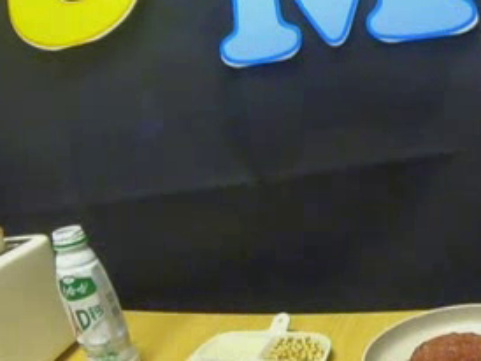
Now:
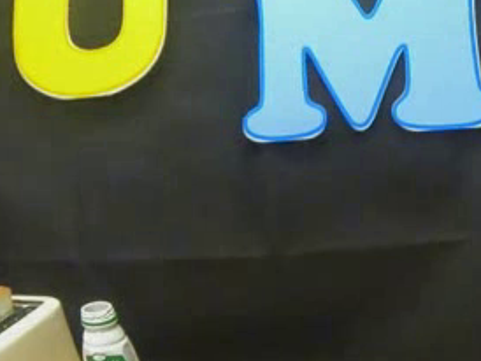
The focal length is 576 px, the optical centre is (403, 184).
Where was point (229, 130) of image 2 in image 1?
[208, 59]
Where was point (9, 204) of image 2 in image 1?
[14, 157]
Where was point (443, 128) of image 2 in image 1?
[420, 37]
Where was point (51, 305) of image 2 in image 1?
[38, 240]
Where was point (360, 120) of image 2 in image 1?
[335, 35]
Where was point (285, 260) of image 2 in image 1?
[273, 186]
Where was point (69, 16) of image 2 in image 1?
out of view
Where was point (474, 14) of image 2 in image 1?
out of view
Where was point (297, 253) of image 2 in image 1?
[284, 178]
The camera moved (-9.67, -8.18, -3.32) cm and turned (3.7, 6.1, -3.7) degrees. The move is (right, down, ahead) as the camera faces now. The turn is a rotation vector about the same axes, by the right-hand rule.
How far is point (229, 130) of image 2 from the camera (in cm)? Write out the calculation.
Match in image 1: (208, 59)
Lens distortion: too large to triangulate
Estimated depth ≈ 75.6 cm
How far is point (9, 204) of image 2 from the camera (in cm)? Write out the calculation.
Match in image 1: (14, 157)
Lens distortion: too large to triangulate
Estimated depth ≈ 75.2 cm
